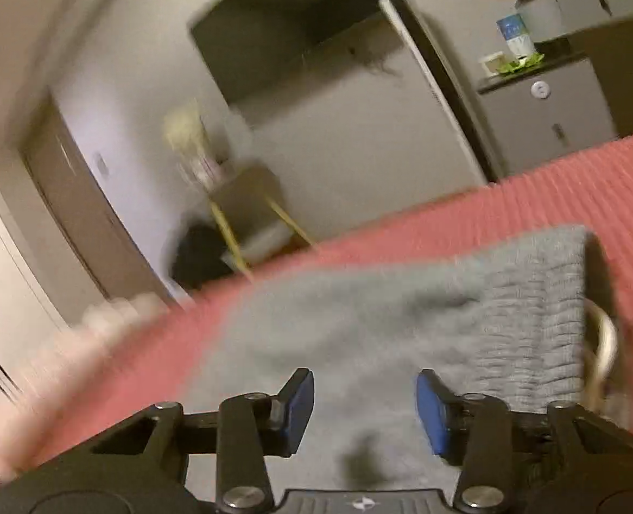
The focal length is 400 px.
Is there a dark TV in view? yes
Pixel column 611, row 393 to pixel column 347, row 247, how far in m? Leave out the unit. 0.44
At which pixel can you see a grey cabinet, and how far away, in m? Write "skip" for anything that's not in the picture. column 548, row 115, 1.06 metres
